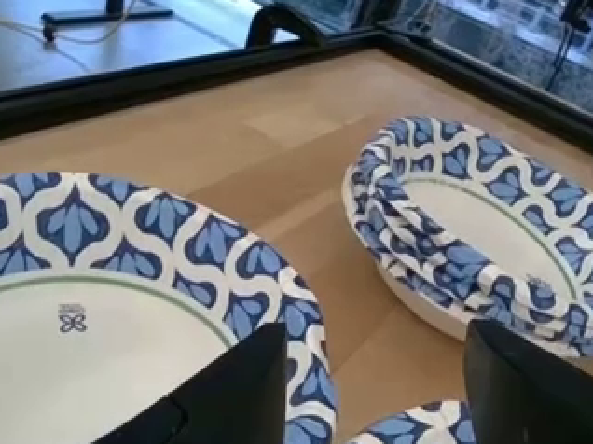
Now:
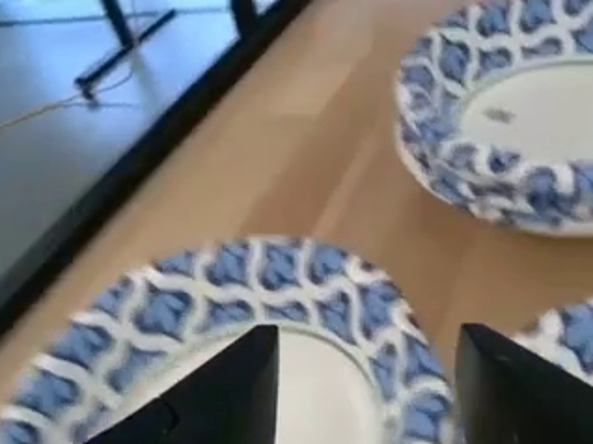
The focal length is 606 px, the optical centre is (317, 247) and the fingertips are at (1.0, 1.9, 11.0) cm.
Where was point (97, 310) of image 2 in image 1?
[9, 187]
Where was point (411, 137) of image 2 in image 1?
[360, 180]
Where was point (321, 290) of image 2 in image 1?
[243, 284]
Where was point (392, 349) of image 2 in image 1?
[293, 365]
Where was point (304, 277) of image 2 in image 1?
[233, 264]
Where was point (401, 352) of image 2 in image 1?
[302, 371]
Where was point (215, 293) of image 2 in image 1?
[134, 236]
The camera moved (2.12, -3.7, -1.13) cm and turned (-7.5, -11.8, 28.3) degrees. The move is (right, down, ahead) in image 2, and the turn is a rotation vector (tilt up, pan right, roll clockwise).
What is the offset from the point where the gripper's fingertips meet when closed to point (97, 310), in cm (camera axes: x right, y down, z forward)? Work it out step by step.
Match in image 1: (9, 187)
Lens distortion: small
Without the rotation = (9, 187) rotated by (7.5, 11.8, -28.3) degrees = (137, 231)
Shift in y = 231 − 310 = -79 px
Pixels from centre = 231 − 247 = -16 px
Depth = (focal length × move down − pixels from centre × move ahead) ÷ shift = (606 × (-3.7) − (-16) × (-1.13)) ÷ (-79) = (-2242.2 − 18.08) ÷ (-79) = -2260.28 ÷ (-79) = 28.6 cm
Right of the camera = (x − centre x) × depth ÷ focal length = (97 − 317) × 28.6 ÷ 606 = -10.4 cm
Down from the camera = (y − centre y) × depth ÷ focal length = (310 − 247) × 28.6 ÷ 606 = 3.0 cm
From the fingertips = (right, down, depth) − fingertips = (-10.4, 3.0, 28.6) − (1.0, 1.9, 11.0) = (-11.4, 1.1, 17.6) cm
Between the fingers? no
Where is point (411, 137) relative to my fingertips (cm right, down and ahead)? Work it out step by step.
Match in image 1: (360, 180)
Lens distortion: small
Without the rotation = (360, 180) rotated by (7.5, 11.8, -28.3) degrees = (427, 53)
Shift in y = 53 − 137 = -84 px
Pixels from centre = 53 − 247 = -194 px
Depth = (focal length × move down − pixels from centre × move ahead) ÷ shift = (606 × (-3.7) − (-194) × (-1.13)) ÷ (-84) = (-2242.2 − 219.22) ÷ (-84) = -2461.42 ÷ (-84) = 29.3 cm
Right of the camera = (x − centre x) × depth ÷ focal length = (411 − 317) × 29.3 ÷ 606 = 4.5 cm
Down from the camera = (y − centre y) × depth ÷ focal length = (137 − 247) × 29.3 ÷ 606 = -5.3 cm
From the fingertips = (right, down, depth) − fingertips = (4.5, -5.3, 29.3) − (1.0, 1.9, 11.0) = (3.5, -7.2, 18.3) cm
Between the fingers? no
